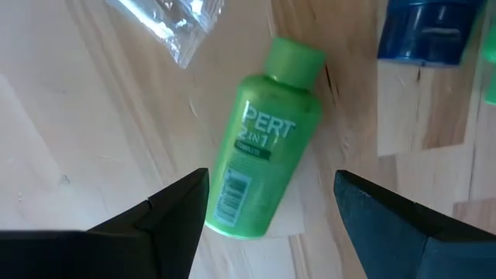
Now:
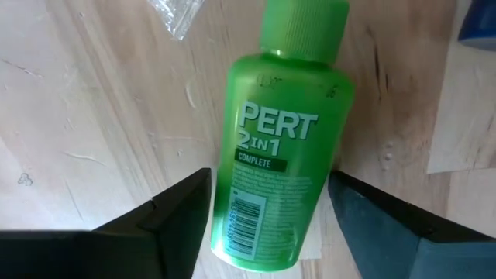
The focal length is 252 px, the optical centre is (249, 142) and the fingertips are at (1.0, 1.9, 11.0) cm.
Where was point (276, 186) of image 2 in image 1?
[260, 169]
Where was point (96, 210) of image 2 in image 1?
[119, 199]
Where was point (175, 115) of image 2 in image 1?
[182, 121]
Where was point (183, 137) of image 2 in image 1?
[188, 138]
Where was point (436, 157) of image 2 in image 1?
[382, 144]
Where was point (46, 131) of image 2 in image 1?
[82, 141]
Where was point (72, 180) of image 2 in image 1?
[100, 177]
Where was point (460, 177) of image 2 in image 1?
[403, 158]
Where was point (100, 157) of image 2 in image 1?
[123, 159]
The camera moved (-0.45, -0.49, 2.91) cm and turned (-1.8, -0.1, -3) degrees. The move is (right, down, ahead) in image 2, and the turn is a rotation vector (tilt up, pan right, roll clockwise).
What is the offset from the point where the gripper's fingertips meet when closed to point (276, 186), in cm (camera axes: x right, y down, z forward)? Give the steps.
In image 1: (260, 169)
Lens distortion: small
Corrected for the turn = (260, 169) rotated by (1.8, 0.1, 3) degrees = (259, 162)
Disparity in y = 162 - 186 = -24 px
Pixels from centre = 162 - 142 = 20 px
Depth = (focal length * move down - pixels from centre * move ahead) / disparity = (252 * (-0.49) - 20 * 2.91) / (-24) = (-123.48 - 58.2) / (-24) = -181.68 / (-24) = 7.6 cm
Right of the camera = (x - centre x) * depth / focal length = (276 - 249) * 7.6 / 252 = 0.8 cm
Down from the camera = (y - centre y) * depth / focal length = (186 - 142) * 7.6 / 252 = 1.3 cm
Offset = (right, down, depth) - fingertips = (0.8, 1.3, 7.6) - (1.0, 1.9, 11.0) = (-0.2, -0.6, -3.4) cm
Between the fingers? maybe
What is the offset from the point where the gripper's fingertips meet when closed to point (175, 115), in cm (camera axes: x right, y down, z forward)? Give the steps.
In image 1: (182, 121)
Lens distortion: small
Corrected for the turn = (182, 121) rotated by (1.8, 0.1, 3) degrees = (184, 110)
Disparity in x = 184 - 175 = 9 px, too small to triangulate
Depth by eye ≈ 9.2 cm
Right of the camera = (x - centre x) * depth / focal length = (175 - 249) * 9.2 / 252 = -2.7 cm
Down from the camera = (y - centre y) * depth / focal length = (115 - 142) * 9.2 / 252 = -1.0 cm
Offset = (right, down, depth) - fingertips = (-2.7, -1.0, 9.2) - (1.0, 1.9, 11.0) = (-3.7, -2.9, -1.8) cm
Between the fingers? no
